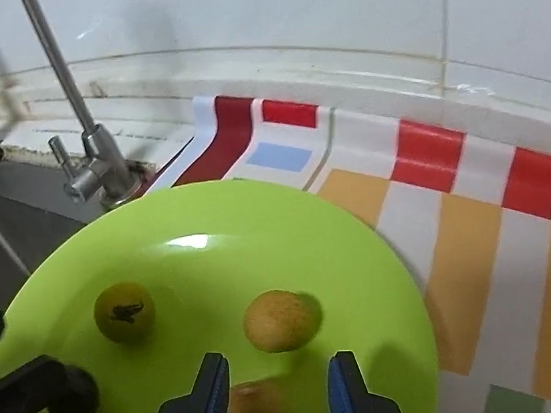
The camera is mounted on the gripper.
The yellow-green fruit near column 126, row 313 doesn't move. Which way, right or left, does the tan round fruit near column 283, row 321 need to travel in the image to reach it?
Left.

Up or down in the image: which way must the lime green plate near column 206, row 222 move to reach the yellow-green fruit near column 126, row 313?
Down.

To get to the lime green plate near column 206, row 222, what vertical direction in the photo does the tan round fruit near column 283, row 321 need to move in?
Up.

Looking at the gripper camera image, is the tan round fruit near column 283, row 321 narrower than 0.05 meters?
Yep.

